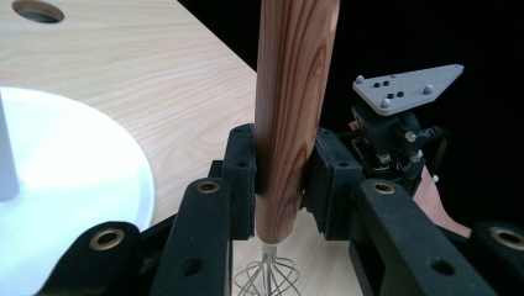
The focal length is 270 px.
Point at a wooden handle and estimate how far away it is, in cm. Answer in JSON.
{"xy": [297, 21], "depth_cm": 6.7}
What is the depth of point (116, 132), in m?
0.264
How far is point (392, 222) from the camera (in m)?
0.061
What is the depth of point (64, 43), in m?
0.319
